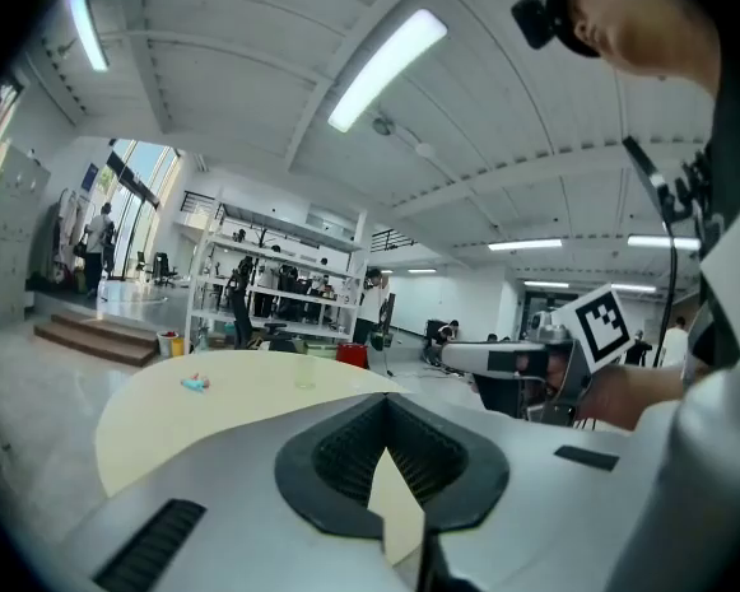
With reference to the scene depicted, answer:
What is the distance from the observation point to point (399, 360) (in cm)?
394.2

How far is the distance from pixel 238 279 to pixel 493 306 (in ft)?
16.645

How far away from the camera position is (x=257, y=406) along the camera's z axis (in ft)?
1.496

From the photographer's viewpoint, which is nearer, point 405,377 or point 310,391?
point 310,391

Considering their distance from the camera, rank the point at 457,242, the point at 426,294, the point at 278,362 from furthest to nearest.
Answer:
1. the point at 426,294
2. the point at 457,242
3. the point at 278,362

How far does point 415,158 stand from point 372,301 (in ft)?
6.541

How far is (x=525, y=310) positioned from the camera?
4.649m

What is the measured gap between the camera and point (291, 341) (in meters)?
2.002

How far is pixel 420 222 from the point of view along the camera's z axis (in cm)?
365.5

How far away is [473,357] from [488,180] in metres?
2.591

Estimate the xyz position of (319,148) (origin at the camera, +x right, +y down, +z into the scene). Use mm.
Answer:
(-678, -1915, 2126)

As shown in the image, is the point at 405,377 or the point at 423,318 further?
the point at 423,318

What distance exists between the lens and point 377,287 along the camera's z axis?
9.238 ft

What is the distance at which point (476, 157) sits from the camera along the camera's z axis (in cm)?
168.9

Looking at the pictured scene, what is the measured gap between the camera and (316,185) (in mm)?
2708

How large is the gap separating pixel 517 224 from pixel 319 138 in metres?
3.254

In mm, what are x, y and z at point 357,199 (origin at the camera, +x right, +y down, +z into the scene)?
(-224, -1619, 3033)

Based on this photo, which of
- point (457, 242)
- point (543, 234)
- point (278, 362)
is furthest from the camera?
point (457, 242)

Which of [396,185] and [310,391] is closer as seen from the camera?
[310,391]

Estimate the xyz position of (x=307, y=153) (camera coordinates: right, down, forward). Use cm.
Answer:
(-86.9, -194.9, 224.7)

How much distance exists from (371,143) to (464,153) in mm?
1060

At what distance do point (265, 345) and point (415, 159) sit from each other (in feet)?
8.484

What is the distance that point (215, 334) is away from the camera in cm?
204.4
